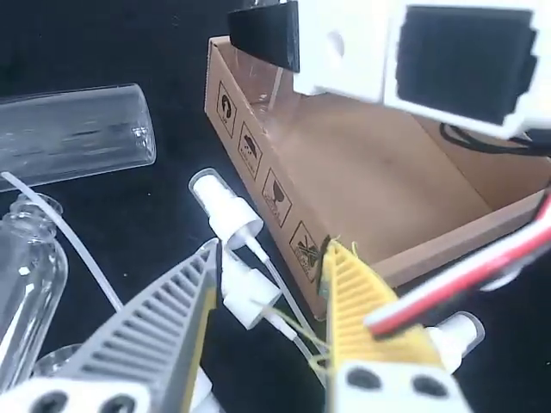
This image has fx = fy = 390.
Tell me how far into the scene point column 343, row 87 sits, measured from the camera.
About 0.136 m from the camera.
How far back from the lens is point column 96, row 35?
The camera is 0.304 m from point column 96, row 35.
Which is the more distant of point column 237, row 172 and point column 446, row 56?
Point column 237, row 172 is further away.
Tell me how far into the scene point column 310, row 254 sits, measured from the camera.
It's about 0.173 m away.
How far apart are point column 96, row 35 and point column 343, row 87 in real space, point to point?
My estimate is 0.247 m.
